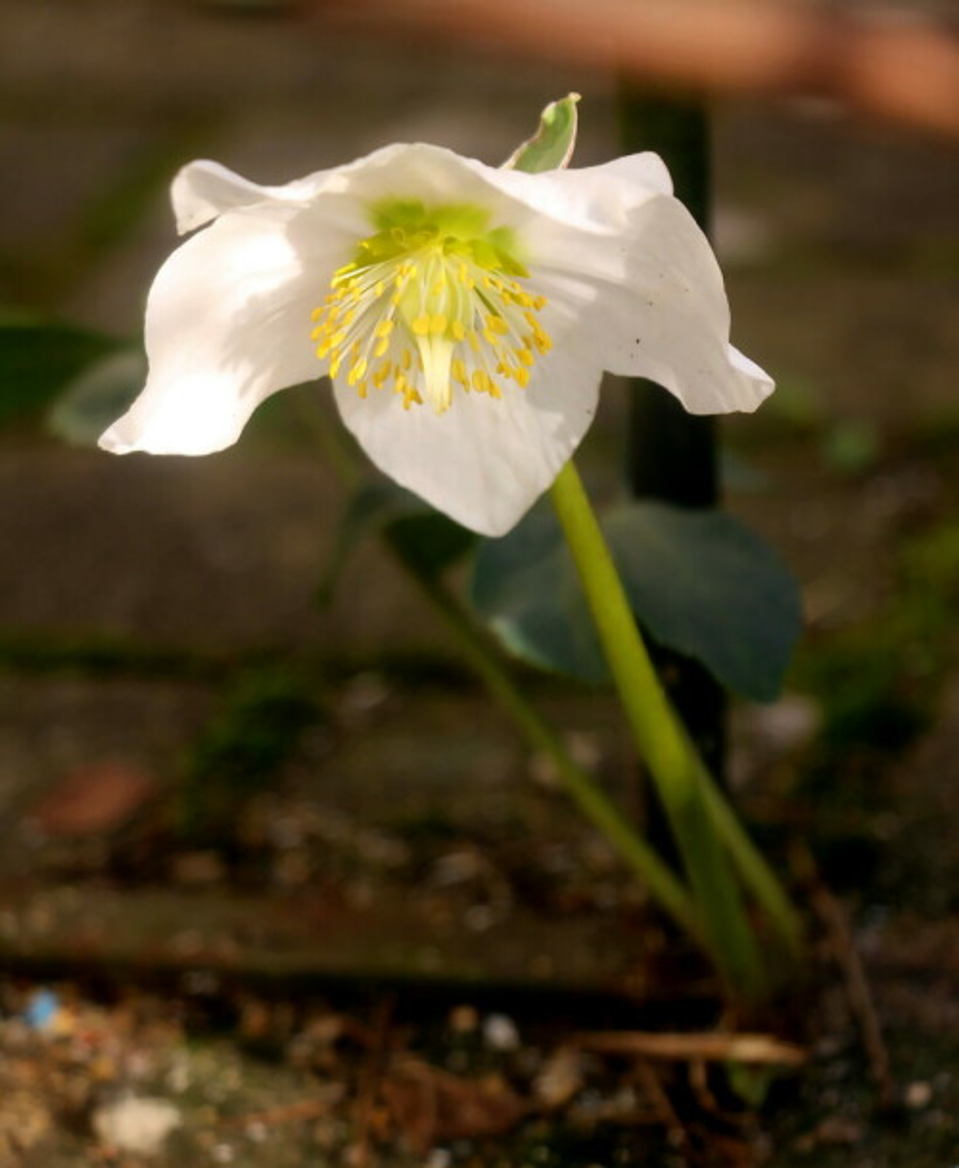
Need to know how much deeper the small pebble at 137,1124 is than the white flower at 434,313.
5.3 centimeters.
Give the 3D distance separating the dark green leaf at 662,587 and the small pebble at 137,1124.
9.8 centimeters.
Tell me how far into the scene the vertical metal pole at 660,417 sits, measured from the camera.
33.6 centimeters.
Is the green stem at 524,710 farther from the camera than point 426,213, or is it the other way around?
The green stem at 524,710.
